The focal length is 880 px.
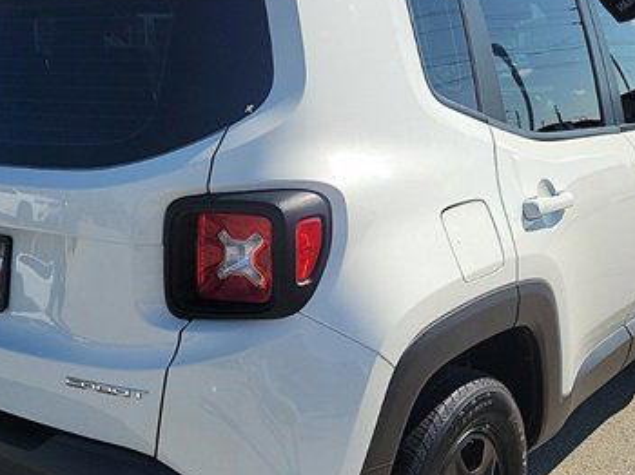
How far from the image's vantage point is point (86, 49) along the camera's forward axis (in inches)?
80.6

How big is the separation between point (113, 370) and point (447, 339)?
772 millimetres

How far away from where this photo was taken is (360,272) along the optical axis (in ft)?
6.11

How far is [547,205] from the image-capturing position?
2.50 meters

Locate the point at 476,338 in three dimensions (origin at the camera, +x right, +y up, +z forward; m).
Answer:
(0.39, -0.25, 2.19)

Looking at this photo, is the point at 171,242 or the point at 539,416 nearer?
the point at 171,242

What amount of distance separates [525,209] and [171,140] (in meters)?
1.04

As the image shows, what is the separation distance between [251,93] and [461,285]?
0.69 meters

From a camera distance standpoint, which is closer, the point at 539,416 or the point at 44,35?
the point at 44,35

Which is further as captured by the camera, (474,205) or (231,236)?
(474,205)

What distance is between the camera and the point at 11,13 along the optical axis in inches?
86.6

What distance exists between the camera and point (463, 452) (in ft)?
7.63

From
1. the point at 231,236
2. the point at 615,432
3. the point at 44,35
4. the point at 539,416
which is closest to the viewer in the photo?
the point at 231,236

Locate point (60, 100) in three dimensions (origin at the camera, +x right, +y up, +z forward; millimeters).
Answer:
(-608, 324, 2061)

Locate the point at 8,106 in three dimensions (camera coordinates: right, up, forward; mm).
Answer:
(-762, 324, 2138)

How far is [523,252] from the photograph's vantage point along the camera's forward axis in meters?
2.39

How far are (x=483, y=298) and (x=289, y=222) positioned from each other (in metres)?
0.67

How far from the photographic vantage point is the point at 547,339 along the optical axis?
8.40ft

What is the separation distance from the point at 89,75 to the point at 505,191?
3.62 ft

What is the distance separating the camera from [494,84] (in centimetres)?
249

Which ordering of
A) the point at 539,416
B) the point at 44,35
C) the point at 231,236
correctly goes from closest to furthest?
the point at 231,236 → the point at 44,35 → the point at 539,416

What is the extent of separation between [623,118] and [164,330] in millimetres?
2065

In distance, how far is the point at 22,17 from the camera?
2.18 meters
